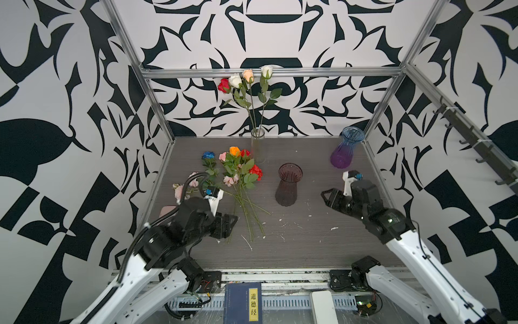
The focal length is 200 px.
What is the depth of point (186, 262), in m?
0.673
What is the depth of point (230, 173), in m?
1.008
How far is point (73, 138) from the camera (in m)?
0.619
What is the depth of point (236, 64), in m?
0.948
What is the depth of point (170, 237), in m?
0.464
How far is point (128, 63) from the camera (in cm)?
90.1
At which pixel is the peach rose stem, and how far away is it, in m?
(248, 75), 0.885 m
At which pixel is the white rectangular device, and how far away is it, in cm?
(323, 306), 66.4 cm
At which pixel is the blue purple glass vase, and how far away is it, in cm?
(342, 156), 105.0 cm
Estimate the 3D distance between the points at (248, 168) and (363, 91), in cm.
72.1
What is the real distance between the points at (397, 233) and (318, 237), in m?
0.417
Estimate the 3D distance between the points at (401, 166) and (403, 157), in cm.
4.5
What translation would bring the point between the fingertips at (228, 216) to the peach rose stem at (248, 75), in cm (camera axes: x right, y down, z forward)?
5.7, -55.8, 19.0
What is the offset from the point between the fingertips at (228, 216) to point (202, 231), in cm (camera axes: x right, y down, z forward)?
-4.8, -0.2, -14.4
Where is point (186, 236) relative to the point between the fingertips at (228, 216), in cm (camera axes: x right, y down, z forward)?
-7.6, -0.6, -19.0
